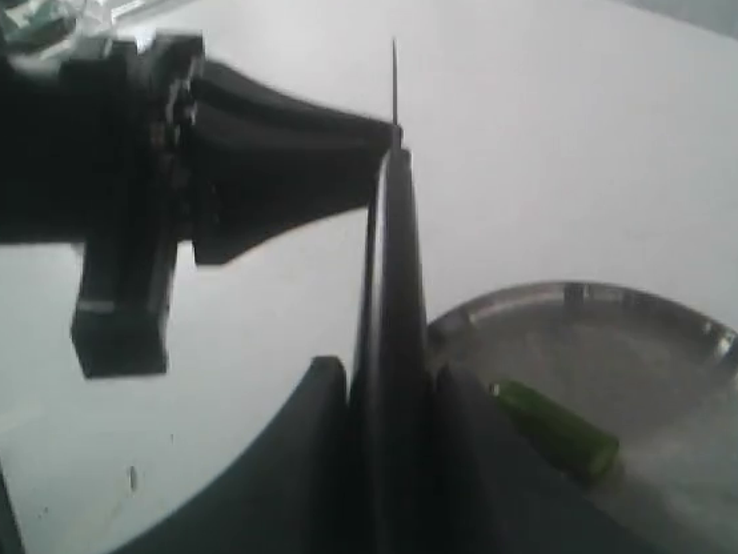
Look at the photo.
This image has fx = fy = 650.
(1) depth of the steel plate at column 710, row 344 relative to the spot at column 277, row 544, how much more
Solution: Approx. 35 centimeters.
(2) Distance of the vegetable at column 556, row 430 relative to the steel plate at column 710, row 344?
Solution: Approx. 13 centimeters.
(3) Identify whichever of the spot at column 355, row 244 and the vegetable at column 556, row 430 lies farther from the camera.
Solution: The spot at column 355, row 244.
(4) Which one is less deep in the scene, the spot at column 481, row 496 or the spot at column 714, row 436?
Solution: The spot at column 481, row 496.
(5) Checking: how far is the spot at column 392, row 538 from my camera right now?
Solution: Approx. 9 centimeters.
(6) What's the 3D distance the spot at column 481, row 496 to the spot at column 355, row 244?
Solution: Approx. 50 centimeters.
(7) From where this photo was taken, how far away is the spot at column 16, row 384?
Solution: Approx. 53 centimeters.
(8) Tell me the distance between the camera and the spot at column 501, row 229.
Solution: Approx. 55 centimeters.
